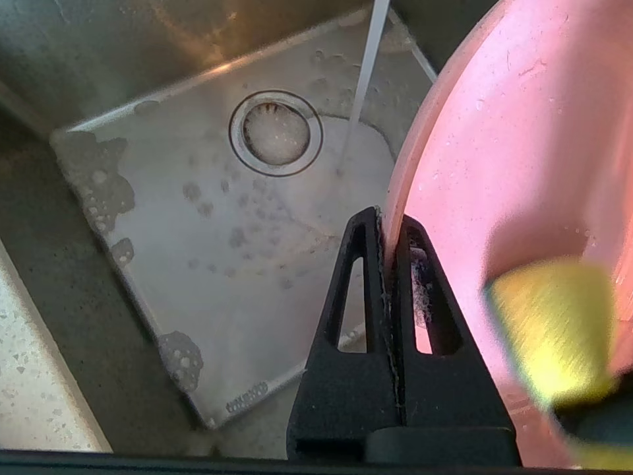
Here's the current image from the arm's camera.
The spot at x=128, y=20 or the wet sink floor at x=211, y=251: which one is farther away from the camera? The wet sink floor at x=211, y=251
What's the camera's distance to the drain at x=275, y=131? Approximately 55.0 cm
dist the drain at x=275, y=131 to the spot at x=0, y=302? Approximately 36.2 cm
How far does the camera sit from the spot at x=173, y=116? Approximately 53.1 cm
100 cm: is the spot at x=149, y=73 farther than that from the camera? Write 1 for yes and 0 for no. 0
